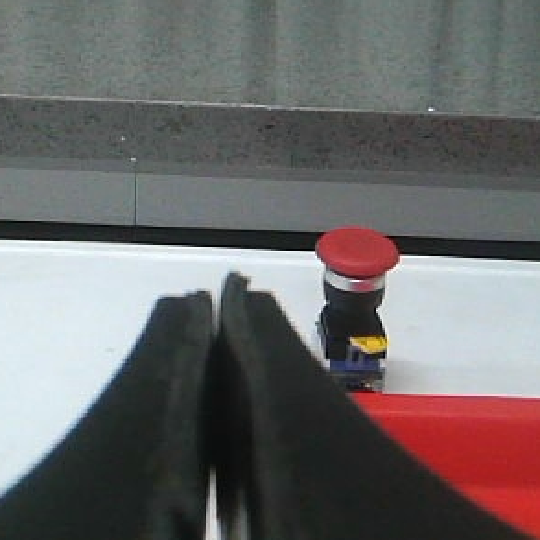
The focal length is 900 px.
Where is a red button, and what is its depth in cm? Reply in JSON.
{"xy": [356, 253], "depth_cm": 42.1}
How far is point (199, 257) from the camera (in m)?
0.566
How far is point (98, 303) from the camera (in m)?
0.512
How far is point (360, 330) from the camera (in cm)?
42.7
